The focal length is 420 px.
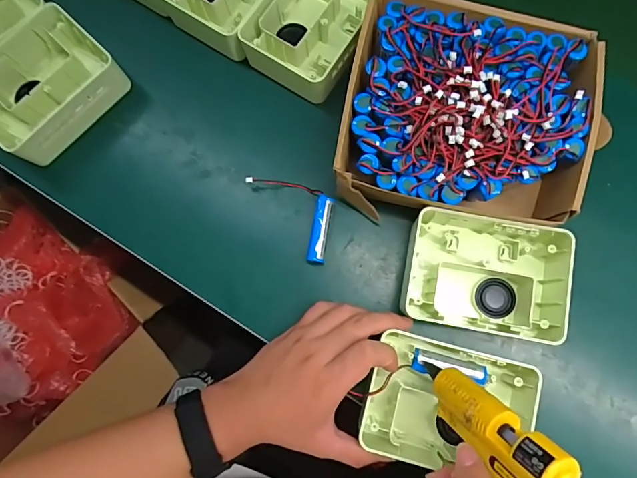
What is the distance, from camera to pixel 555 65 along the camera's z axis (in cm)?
37.9

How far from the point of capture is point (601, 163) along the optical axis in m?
0.430

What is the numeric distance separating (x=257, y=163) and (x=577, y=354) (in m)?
0.378

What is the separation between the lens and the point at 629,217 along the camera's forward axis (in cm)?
42.9

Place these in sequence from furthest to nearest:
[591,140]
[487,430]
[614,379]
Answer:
[614,379] > [591,140] > [487,430]

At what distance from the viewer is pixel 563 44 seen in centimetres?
38.5

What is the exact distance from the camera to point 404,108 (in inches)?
14.90

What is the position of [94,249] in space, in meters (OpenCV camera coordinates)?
(-0.432, 0.020, 0.813)

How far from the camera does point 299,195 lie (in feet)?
1.471

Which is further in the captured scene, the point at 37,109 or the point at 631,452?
the point at 37,109

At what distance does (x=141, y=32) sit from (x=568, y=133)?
46.9cm

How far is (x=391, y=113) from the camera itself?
0.384m

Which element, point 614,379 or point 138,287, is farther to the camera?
point 138,287

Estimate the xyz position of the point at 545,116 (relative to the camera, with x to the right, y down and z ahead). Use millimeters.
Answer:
(199, -108, 370)

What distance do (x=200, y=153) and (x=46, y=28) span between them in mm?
211

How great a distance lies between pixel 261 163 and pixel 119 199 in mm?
160

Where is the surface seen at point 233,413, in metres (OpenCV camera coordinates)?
(-0.074, 0.151, 0.363)

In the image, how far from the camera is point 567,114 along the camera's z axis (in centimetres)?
37.4

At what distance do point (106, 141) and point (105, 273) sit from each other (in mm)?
422

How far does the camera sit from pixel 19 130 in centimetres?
46.8

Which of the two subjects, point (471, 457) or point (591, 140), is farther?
point (591, 140)

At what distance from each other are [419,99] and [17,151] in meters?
0.400

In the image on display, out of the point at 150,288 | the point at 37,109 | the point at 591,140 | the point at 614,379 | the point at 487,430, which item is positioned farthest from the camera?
the point at 150,288
